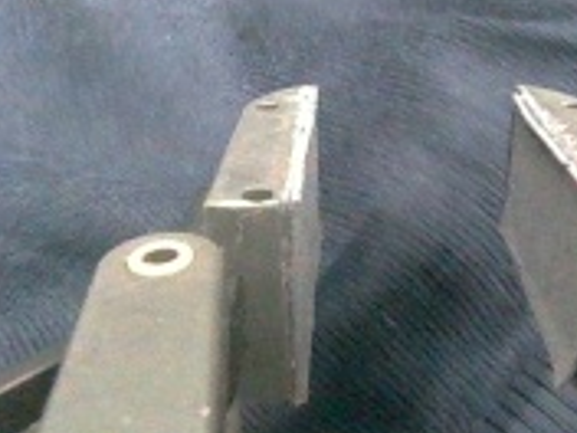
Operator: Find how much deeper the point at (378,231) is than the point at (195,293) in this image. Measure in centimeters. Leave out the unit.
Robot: 5.9
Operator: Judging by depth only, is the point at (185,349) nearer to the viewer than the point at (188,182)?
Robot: yes
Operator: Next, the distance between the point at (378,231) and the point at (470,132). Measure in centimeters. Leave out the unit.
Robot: 2.8
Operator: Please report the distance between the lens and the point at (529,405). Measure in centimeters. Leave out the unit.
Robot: 11.8
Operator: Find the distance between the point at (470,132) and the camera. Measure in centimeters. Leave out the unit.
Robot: 13.7
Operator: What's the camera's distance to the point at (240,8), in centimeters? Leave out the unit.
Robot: 17.6
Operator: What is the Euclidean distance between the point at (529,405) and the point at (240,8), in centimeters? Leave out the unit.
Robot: 11.5
